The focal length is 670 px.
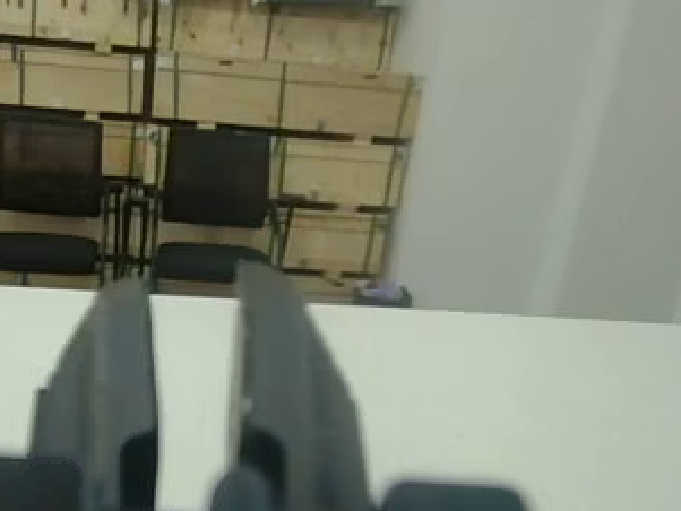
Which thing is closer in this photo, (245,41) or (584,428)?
(584,428)

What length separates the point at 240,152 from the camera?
268.7 cm

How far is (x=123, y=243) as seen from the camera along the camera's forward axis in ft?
8.58

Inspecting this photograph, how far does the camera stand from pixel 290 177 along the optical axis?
2873mm

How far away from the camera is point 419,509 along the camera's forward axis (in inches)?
2.46

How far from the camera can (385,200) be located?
2.95 m

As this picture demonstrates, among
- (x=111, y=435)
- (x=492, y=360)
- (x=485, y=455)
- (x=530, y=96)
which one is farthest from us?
(x=530, y=96)

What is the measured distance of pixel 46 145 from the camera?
243.1 centimetres

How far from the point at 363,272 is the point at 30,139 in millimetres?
1482

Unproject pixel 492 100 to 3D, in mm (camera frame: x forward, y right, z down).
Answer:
(2702, 526, -548)

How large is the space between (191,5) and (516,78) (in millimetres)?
1277

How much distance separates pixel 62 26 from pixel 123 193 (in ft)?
2.37

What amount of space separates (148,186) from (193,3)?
754mm

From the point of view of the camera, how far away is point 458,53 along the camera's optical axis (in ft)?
8.74

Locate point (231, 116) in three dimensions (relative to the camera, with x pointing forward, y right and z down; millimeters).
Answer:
(2827, -448, -575)

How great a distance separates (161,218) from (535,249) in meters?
1.45

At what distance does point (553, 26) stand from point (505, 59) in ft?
0.57

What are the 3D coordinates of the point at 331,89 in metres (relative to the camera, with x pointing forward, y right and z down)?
(2.830, -0.048, -0.655)

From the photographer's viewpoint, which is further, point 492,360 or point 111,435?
point 492,360

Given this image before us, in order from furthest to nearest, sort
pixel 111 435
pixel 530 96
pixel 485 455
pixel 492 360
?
pixel 530 96
pixel 492 360
pixel 485 455
pixel 111 435

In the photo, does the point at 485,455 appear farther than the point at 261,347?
Yes

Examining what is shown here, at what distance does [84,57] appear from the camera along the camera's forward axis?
8.924 feet

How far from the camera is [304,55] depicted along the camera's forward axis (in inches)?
113.34
